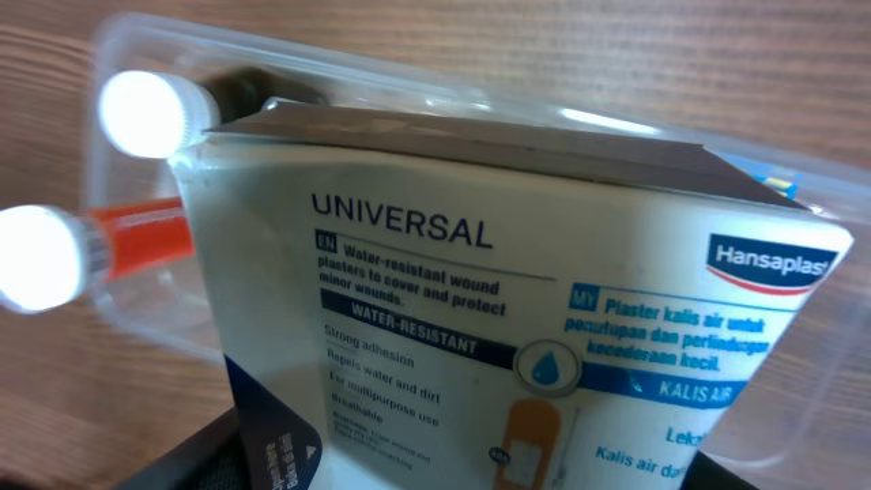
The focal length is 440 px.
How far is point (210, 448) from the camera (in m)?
0.06
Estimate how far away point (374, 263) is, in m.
0.06
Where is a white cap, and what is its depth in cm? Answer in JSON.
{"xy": [158, 110], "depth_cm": 14.8}
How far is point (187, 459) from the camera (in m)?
0.06
